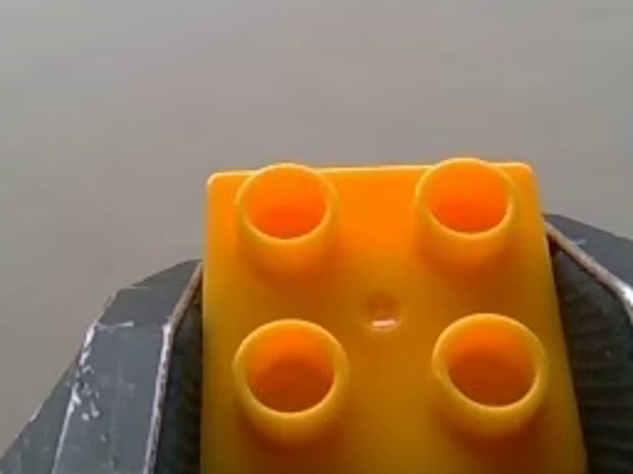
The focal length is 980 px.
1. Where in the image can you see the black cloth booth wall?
The camera can't see the black cloth booth wall from here.
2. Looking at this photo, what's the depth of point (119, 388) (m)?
~0.074 m.
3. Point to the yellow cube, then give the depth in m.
(394, 376), 0.082 m
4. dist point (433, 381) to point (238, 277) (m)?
~0.020 m.
